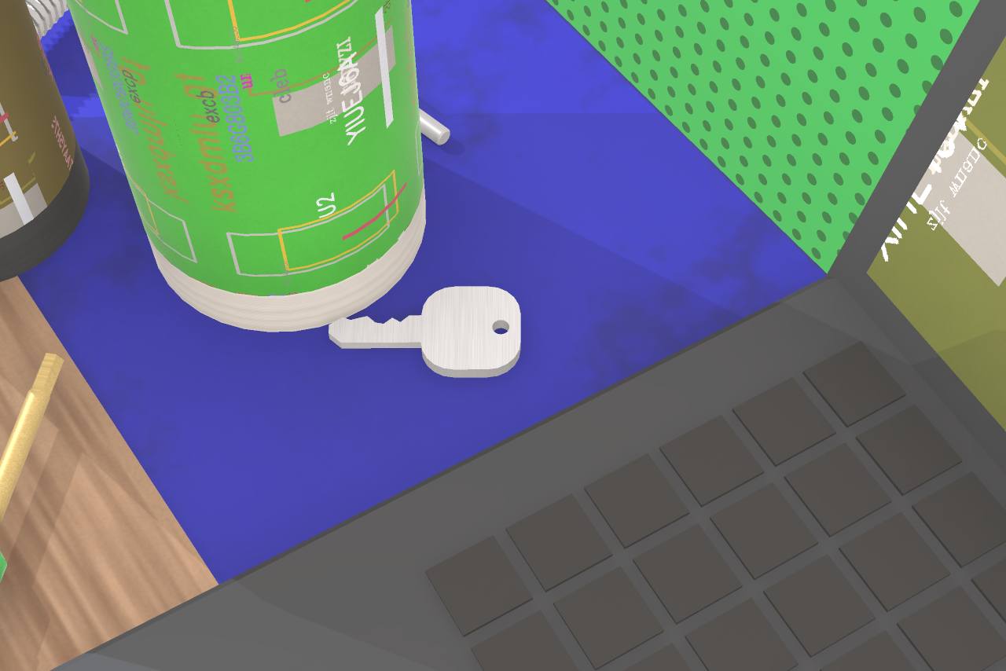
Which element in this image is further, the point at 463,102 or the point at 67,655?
the point at 463,102

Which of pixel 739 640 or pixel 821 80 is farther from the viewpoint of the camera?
pixel 821 80

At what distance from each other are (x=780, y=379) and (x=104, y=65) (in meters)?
0.157

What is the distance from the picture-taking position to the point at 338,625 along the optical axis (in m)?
0.292

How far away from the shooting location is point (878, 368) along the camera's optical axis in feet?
1.060

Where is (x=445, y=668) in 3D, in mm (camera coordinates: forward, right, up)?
(287, -11, -65)

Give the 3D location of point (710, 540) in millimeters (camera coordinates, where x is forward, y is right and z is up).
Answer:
(302, 43, -42)

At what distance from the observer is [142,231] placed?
36.2 centimetres

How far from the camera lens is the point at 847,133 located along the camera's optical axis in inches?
28.14

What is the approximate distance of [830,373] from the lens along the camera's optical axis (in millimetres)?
322

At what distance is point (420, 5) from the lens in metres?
0.404

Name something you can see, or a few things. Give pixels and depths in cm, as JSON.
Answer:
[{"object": "key", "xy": [448, 331], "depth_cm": 34.1}]

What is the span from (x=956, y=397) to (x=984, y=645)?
5.5 cm

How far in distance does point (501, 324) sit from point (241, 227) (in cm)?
6.8

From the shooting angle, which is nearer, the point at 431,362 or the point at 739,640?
the point at 739,640

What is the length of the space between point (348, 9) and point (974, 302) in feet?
0.462

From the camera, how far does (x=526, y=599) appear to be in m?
0.294

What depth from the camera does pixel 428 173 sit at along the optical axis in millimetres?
372
